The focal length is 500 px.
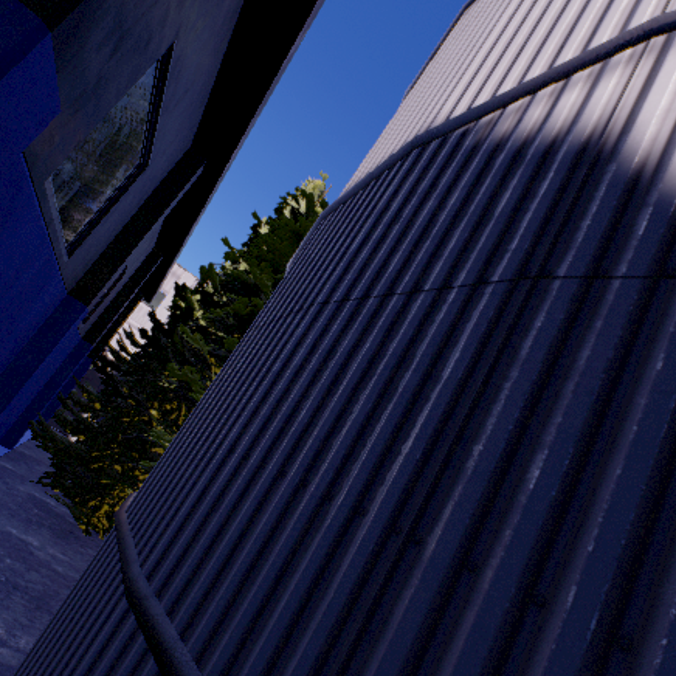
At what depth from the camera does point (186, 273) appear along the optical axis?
40.2 m

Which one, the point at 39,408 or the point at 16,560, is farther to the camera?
the point at 39,408

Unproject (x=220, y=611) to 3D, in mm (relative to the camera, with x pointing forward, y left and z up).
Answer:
(1763, 428, -1010)

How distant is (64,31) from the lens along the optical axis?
3200mm

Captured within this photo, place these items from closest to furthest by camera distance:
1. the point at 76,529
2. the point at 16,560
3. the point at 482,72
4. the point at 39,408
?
the point at 482,72, the point at 16,560, the point at 76,529, the point at 39,408

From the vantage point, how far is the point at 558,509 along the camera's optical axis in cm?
118

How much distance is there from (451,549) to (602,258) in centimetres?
103

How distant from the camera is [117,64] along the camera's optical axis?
18.8 ft

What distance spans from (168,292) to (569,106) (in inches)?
1575

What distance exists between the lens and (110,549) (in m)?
3.26

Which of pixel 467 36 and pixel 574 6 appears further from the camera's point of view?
pixel 467 36

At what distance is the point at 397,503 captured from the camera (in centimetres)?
149

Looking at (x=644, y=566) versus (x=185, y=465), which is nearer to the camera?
(x=644, y=566)

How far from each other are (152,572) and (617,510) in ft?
6.81

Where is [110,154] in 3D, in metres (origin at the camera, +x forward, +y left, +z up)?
(8.23, 3.60, 2.88)

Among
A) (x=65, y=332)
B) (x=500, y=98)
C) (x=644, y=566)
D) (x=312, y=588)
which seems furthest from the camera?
(x=65, y=332)

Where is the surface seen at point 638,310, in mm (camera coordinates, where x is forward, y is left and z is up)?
(1393, -851, 72)

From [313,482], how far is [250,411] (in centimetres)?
90

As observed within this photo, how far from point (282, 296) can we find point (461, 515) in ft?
9.25

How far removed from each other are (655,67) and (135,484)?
49.5ft

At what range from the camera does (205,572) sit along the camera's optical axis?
1.99 m

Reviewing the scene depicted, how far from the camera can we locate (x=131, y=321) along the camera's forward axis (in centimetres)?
3818

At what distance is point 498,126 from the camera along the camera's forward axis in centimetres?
268
